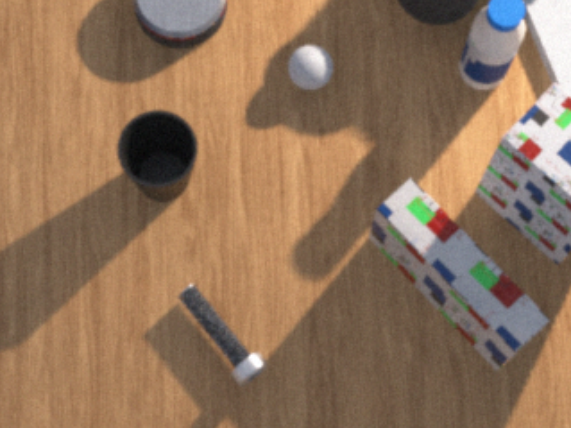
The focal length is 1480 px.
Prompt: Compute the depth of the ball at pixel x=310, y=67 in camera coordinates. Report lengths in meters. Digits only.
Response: 1.3

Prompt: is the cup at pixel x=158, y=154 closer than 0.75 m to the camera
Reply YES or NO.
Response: NO.

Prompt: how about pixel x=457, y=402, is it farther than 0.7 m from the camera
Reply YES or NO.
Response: YES.

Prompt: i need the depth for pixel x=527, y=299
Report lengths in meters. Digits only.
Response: 1.2

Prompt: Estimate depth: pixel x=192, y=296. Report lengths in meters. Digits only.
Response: 1.3

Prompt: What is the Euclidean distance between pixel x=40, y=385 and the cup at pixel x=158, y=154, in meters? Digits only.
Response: 0.2

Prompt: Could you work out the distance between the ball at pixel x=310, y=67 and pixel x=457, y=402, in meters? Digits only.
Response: 0.3

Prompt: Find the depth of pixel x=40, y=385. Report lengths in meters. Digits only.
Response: 1.3

